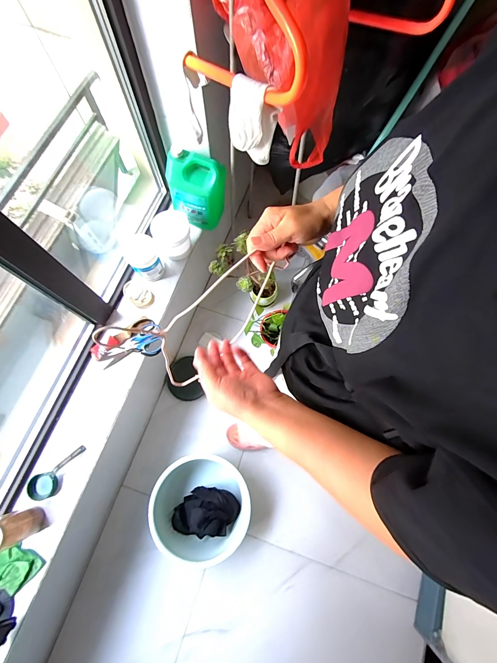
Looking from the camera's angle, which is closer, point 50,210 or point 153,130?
point 50,210

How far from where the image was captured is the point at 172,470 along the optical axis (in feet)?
3.37

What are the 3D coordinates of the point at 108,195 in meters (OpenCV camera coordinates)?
(-0.496, -0.480, 1.043)

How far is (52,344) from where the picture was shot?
994mm

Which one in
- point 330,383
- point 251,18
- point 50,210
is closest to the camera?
point 330,383

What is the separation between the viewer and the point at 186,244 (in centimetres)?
100.7

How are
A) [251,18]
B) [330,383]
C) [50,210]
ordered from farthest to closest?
[50,210], [251,18], [330,383]

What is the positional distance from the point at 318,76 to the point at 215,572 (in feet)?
4.91

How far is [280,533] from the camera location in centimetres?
108.0

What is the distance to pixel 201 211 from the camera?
1012 mm

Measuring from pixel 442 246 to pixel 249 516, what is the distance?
1152 mm

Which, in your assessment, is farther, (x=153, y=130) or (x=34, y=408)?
(x=153, y=130)

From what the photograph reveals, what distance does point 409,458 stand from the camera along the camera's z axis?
0.25 m

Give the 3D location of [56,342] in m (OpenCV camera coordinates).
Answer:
(-0.644, 0.038, 0.988)

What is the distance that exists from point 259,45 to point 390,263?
0.61 metres

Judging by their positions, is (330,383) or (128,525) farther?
(128,525)

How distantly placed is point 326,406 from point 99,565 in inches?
47.63

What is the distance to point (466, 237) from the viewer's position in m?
0.14

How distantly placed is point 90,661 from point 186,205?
5.109ft

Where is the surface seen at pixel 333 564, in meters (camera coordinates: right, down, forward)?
(0.303, 0.829, 1.048)

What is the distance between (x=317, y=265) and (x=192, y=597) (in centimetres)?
124.3

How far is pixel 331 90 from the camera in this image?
620mm

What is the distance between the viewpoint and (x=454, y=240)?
0.15 meters
